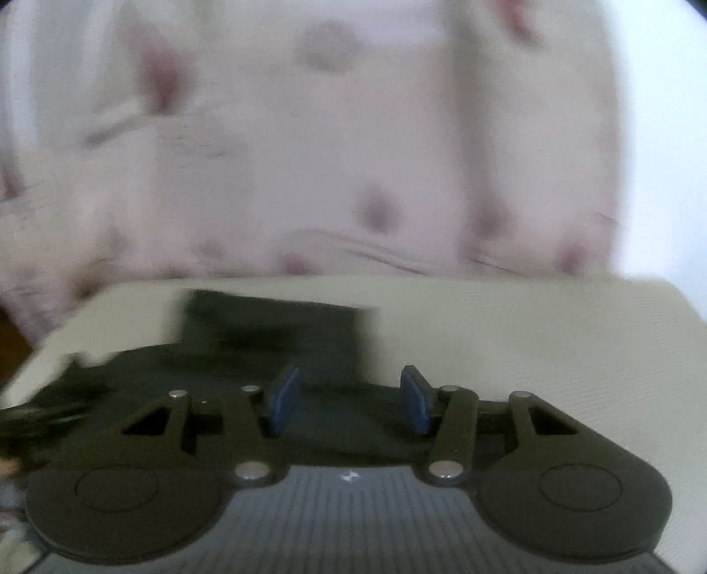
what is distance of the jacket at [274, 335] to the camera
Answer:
35.4 centimeters
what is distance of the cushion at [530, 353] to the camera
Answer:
34.4 centimeters
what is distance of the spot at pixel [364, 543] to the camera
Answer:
4.0 centimeters
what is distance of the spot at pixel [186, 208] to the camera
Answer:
47.1 centimeters
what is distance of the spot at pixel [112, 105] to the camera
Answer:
37.1 centimeters
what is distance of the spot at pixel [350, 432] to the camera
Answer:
22.8 centimeters
